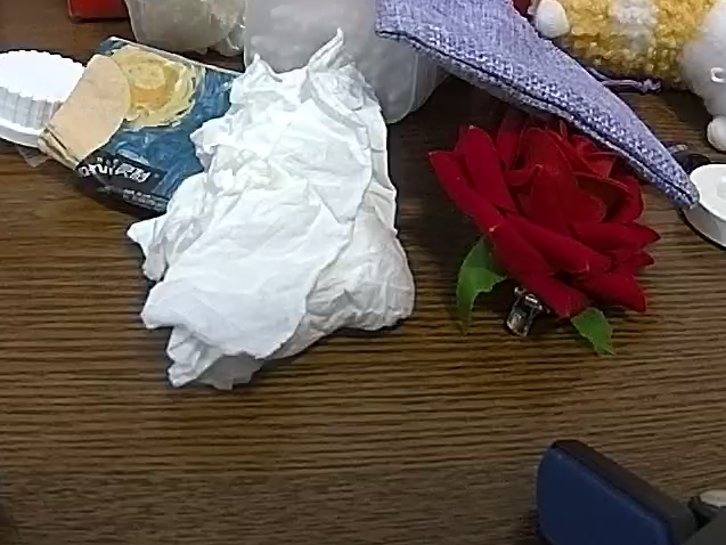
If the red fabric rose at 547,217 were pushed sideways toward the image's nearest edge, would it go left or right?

right

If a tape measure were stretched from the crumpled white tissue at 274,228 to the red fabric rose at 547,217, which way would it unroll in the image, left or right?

right

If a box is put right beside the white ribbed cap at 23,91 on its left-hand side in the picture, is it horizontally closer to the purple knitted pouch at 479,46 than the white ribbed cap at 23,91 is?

no

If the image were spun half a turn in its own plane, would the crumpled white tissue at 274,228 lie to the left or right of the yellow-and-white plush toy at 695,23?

right

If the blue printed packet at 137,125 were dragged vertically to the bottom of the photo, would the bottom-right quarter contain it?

no

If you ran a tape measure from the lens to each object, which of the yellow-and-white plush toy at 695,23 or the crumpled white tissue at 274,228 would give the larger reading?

the yellow-and-white plush toy

